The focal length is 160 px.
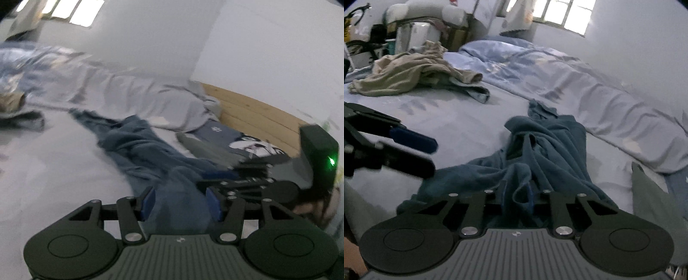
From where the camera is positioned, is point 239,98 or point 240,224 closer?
point 240,224

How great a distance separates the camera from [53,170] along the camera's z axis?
0.197m

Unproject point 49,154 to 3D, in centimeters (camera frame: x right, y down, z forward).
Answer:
(-24.2, 0.7, 22.3)

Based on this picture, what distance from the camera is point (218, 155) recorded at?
58.3cm

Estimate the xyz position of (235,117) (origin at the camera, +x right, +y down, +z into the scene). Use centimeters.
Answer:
(41.7, -25.9, 116.8)

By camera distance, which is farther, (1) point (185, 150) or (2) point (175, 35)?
(2) point (175, 35)

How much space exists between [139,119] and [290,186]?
38.7 centimetres

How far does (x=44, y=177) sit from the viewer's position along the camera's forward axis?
173 millimetres

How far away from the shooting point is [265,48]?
100.4 centimetres

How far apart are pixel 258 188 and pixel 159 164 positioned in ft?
0.569

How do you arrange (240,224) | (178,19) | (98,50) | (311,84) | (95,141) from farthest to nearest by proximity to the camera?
(178,19)
(98,50)
(311,84)
(95,141)
(240,224)

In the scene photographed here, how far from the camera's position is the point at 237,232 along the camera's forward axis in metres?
0.061

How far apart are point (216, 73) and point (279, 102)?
68.6 cm

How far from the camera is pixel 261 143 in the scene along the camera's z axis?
75.2 centimetres

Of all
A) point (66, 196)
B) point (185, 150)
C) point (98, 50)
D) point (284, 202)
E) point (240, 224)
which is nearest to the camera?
point (240, 224)

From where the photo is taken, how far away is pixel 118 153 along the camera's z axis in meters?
0.303

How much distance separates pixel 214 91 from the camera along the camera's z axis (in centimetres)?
131.9

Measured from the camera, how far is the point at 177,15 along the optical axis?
1.169 m

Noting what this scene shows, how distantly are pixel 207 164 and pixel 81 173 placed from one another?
0.245 meters

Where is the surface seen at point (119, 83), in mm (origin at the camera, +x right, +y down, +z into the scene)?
(-345, -382, 807)

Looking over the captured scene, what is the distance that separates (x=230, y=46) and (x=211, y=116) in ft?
2.735

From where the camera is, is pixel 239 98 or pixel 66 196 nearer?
pixel 66 196

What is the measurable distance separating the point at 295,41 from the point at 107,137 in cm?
145.2
